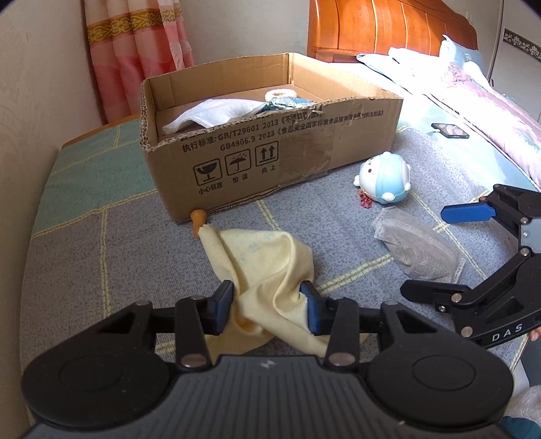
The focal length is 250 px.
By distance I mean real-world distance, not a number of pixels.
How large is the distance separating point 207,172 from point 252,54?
117.0cm

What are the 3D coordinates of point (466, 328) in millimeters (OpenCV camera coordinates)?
(112, 57, 100)

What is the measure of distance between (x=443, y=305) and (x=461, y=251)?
0.309 ft

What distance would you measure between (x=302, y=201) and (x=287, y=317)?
0.388ft

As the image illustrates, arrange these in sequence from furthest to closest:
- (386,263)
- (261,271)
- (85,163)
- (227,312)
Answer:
(85,163)
(386,263)
(261,271)
(227,312)

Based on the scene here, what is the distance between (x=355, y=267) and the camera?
17.7 centimetres

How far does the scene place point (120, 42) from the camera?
478 millimetres

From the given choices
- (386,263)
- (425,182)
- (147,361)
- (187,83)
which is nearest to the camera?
(147,361)

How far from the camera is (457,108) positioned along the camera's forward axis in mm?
669

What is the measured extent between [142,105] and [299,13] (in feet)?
3.968

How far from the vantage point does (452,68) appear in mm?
786

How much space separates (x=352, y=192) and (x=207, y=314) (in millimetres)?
182

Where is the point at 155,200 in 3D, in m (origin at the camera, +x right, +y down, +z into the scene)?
(-0.107, -0.025, 0.223)

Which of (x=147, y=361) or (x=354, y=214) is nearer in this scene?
(x=147, y=361)

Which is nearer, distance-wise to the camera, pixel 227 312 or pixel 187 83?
pixel 227 312

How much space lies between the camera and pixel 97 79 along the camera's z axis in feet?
1.698

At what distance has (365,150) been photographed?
0.795 feet

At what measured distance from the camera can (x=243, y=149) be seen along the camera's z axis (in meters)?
0.177

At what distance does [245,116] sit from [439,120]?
74.6cm

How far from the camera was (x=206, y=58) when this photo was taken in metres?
0.950

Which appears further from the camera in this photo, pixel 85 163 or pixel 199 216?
pixel 85 163

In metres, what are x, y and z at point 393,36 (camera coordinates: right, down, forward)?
(0.696, -1.055, 0.966)

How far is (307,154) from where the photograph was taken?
0.211 m
